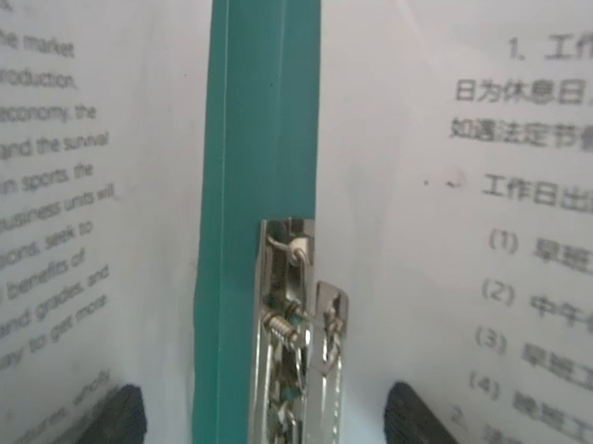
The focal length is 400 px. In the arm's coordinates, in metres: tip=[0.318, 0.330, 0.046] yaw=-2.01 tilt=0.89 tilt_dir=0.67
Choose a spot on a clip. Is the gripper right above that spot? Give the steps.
Clip: pixel (294, 366)
Where the gripper would land: (324, 364)
Gap right in the picture: about -0.010 m
Gap up in the picture: about -0.004 m
Picture right, in the arm's axes = (cos(yaw), sin(yaw)) = (cos(-2.01), sin(-2.01)) = (-0.425, -0.905)
Picture up, in the arm's axes = (-sin(yaw), cos(yaw)) = (0.905, -0.425)
Move = gap right * picture right + gap up * picture up = -0.010 * (-0.425, -0.905) + (-0.004) * (0.905, -0.425) = (0.001, 0.011) m
Target = tip + move = (0.318, 0.330) + (0.001, 0.011) = (0.319, 0.341) m
Distance to move = sqrt(0.001^2 + 0.011^2) = 0.011 m
Lined up (within 0.02 m)? 0.011 < 0.02, so yes
